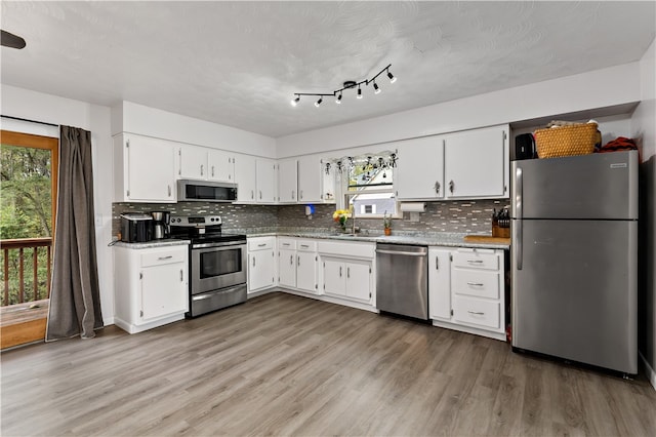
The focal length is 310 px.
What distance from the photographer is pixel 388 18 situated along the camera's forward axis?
200 centimetres

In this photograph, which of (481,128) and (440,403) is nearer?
(440,403)

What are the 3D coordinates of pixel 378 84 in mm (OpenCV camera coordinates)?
(492, -1298, 3051)

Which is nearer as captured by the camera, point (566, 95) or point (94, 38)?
point (94, 38)

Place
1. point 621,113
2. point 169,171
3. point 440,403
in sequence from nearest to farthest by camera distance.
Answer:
point 440,403
point 621,113
point 169,171

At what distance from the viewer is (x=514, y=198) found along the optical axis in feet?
9.07

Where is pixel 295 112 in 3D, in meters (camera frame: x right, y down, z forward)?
(-0.40, -1.31, 3.87)

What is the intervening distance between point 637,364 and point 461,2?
9.22 feet

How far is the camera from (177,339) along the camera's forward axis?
3.15 meters

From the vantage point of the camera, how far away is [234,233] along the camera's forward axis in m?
4.88

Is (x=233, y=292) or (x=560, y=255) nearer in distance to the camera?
(x=560, y=255)

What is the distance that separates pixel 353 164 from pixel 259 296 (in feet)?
7.81

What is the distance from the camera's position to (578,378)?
93.3 inches

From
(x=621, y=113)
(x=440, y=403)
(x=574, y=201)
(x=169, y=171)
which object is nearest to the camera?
(x=440, y=403)

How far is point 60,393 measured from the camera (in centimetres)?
220

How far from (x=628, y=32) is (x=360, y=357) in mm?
3140

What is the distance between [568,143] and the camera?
2.58m

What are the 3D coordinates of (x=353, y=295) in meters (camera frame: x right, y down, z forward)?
(0.32, 1.00, 4.06)

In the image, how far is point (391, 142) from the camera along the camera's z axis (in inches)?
158

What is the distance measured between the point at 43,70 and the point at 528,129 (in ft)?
15.5

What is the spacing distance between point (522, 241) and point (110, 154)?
4.39 metres

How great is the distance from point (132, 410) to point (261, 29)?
262 cm

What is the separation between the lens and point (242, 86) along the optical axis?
3084mm
